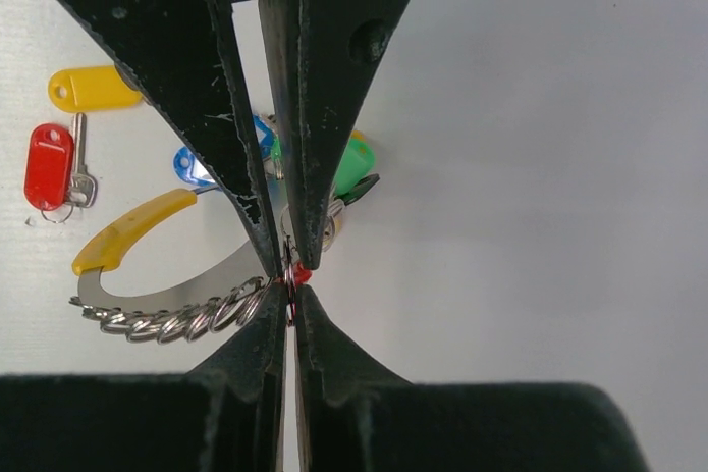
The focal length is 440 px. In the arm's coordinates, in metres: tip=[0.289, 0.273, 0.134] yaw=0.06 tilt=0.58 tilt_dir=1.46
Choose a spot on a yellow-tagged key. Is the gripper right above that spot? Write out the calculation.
Yellow-tagged key: pixel (87, 89)
Going straight down, the gripper lands at: (269, 208)
Offset right in the picture ~ -0.096 m
Offset up in the picture ~ 0.070 m
Picture right, in the arm's axes = (cos(yaw), sin(yaw)) = (cos(0.06), sin(0.06)) = (0.998, 0.060)
Picture up, in the arm's axes = (-sin(yaw), cos(yaw)) = (-0.060, 0.998)
Move = offset right * picture right + offset up * picture up = -0.096 * (0.998, 0.060) + 0.070 * (-0.060, 0.998) = (-0.100, 0.064) m
Target = tip + move = (0.289, 0.273) + (-0.100, 0.064) = (0.189, 0.337) m
Length of the move = sqrt((-0.100)**2 + 0.064**2) = 0.119 m
Lined up (within 0.02 m)? 0.119 >= 0.02, so no
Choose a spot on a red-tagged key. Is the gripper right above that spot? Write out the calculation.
Red-tagged key: pixel (50, 143)
Going straight down, the gripper lands at: (269, 208)
Offset right in the picture ~ -0.120 m
Offset up in the picture ~ 0.042 m
Picture right, in the arm's axes = (cos(yaw), sin(yaw)) = (cos(0.06), sin(0.06)) = (0.998, 0.060)
Picture up, in the arm's axes = (-sin(yaw), cos(yaw)) = (-0.060, 0.998)
Move = offset right * picture right + offset up * picture up = -0.120 * (0.998, 0.060) + 0.042 * (-0.060, 0.998) = (-0.122, 0.035) m
Target = tip + move = (0.289, 0.273) + (-0.122, 0.035) = (0.167, 0.308) m
Length of the move = sqrt((-0.122)**2 + 0.035**2) = 0.127 m
Lined up (within 0.02 m)? 0.127 >= 0.02, so no
